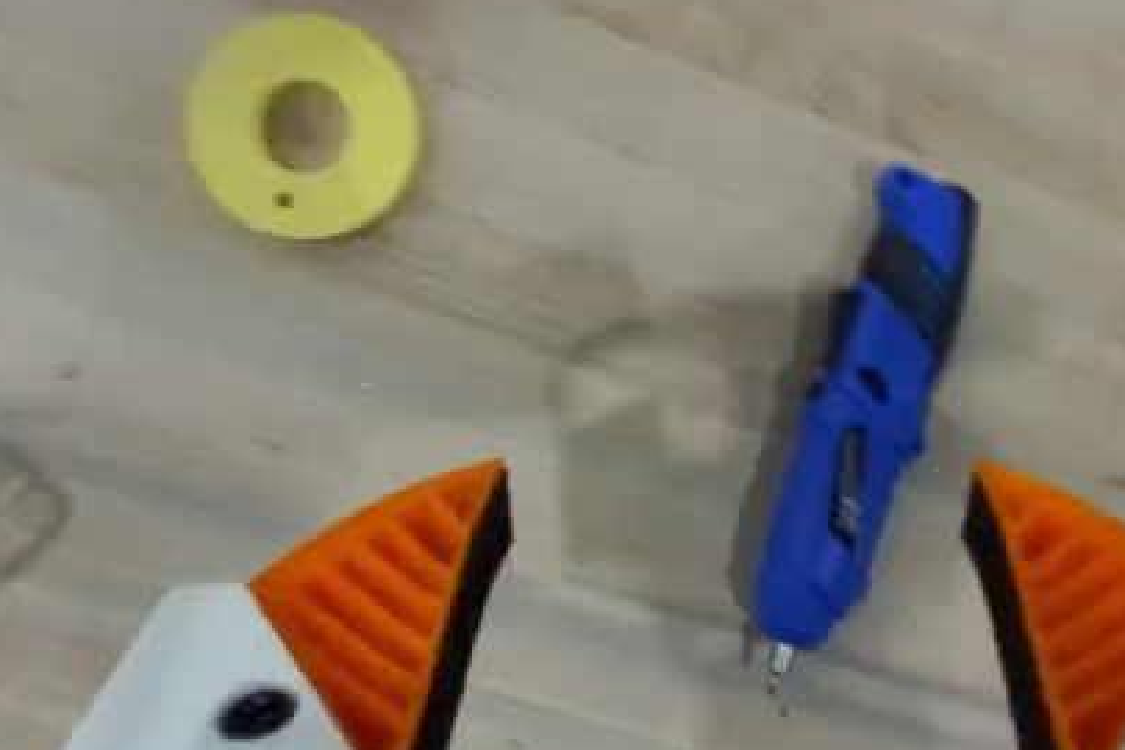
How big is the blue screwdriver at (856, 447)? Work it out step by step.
Real size ≈ 19.6 cm
Edges: (800, 647), (932, 179)
Size in the image = √((932 − 800)² + (647 − 179)²) = 486 px
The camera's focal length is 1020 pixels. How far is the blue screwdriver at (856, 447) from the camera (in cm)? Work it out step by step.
Depth = focal length × real size / size in the image = 1020 × 19.6 / 486 = 41.1 cm
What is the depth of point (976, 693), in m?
0.46
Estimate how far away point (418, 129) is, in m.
0.42
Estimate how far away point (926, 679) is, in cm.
46.0
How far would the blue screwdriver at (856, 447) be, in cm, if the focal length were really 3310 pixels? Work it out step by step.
Depth = focal length × real size / size in the image = 3310 × 19.6 / 486 = 133.5 cm
